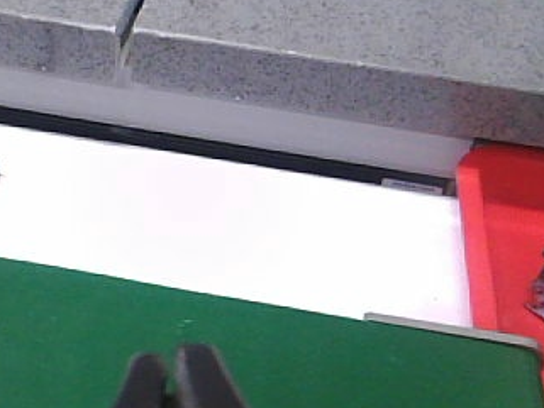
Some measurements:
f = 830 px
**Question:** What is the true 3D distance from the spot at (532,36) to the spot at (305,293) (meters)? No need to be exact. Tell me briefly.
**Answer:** Estimated: 0.21 m.

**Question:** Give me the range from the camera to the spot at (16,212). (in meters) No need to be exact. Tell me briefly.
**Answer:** 0.49 m or so.

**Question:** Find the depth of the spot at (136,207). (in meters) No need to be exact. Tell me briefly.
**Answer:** I'd estimate 0.51 m.

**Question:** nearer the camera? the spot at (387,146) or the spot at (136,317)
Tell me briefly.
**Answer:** I'd say the spot at (136,317).

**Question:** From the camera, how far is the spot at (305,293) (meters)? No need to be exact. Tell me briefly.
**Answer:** Close to 0.48 m.

